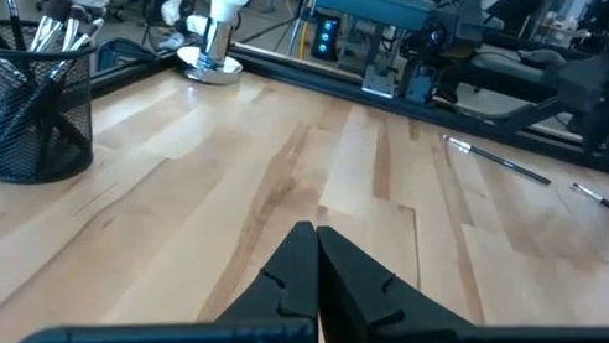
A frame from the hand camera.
**Question:** How far from the camera would you say the cup at (34, 107) is? A rough figure will do. Reply in plain English.
**Answer:** It's about 263 millimeters away.

**Question:** Compute the depth of pixel (380, 146) in camera coordinates. A rough figure will do. Reply in plain English.
**Answer:** 494 millimeters from the camera.

**Question:** depth of pixel (300, 171)
A rough figure will do. Reply in plain English.
**Answer:** Pixel (300, 171) sits about 394 millimeters away.

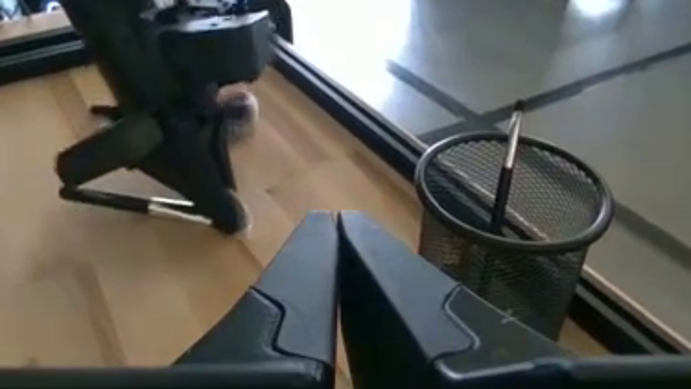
**Question:** How far from the camera would you say the thin dark-handled makeup brush at (135, 201) is? A rough figure will do. Reply in plain English.
**Answer:** It's about 420 millimeters away.

**Question:** Compute the depth of pixel (400, 345) in camera coordinates. A rough figure will do. Reply in plain English.
**Answer:** 71 millimeters from the camera.

**Question:** depth of pixel (292, 166)
A rough figure will do. Reply in plain English.
**Answer:** Pixel (292, 166) sits about 470 millimeters away.

